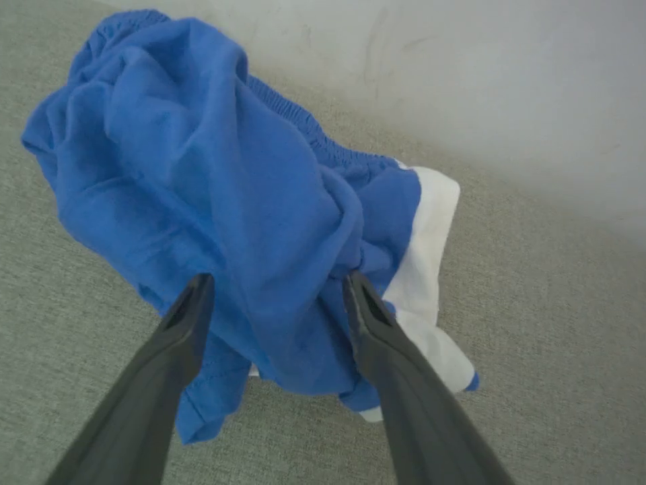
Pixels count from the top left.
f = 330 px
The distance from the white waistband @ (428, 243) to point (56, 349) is 18.0 centimetres.
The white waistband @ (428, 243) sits 16.4 centimetres from the camera.
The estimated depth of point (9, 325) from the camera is 13.7 centimetres.
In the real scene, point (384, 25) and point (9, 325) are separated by 33.5 centimetres, point to point.
